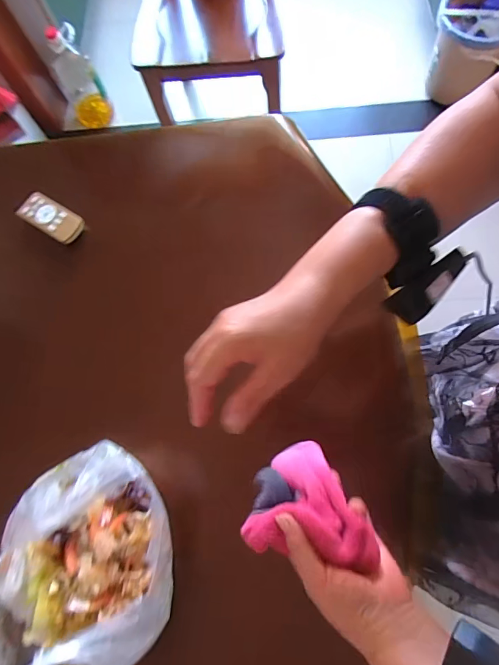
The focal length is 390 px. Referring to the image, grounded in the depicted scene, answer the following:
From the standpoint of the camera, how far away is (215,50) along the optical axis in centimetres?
108.4

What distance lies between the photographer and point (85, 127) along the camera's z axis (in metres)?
1.560

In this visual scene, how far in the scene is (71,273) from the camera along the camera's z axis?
614mm

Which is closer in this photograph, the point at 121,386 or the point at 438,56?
the point at 121,386

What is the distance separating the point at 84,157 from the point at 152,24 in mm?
945

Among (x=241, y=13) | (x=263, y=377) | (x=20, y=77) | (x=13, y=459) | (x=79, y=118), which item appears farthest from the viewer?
(x=79, y=118)

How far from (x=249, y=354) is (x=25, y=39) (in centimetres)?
159.4

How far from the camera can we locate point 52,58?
136.2 centimetres

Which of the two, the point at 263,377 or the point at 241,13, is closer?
the point at 263,377

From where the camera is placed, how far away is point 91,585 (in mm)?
370

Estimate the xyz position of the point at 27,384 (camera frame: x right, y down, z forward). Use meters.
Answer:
(-0.329, 0.077, 0.584)

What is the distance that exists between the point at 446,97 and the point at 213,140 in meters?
1.069

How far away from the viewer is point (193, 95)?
63.96 inches

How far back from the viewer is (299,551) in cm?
32.4

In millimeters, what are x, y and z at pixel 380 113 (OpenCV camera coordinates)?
(474, -789, 1418)

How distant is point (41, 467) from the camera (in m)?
0.563

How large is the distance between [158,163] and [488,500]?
60.4 cm

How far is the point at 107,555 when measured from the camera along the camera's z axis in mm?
379

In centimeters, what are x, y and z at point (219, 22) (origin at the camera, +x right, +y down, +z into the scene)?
(-8.1, -85.0, 107.7)

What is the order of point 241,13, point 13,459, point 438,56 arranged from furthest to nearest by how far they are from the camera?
point 438,56 → point 241,13 → point 13,459

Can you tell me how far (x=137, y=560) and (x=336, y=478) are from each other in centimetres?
22.4

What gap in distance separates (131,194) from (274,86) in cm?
84.9

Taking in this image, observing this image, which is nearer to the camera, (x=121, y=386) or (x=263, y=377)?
(x=263, y=377)
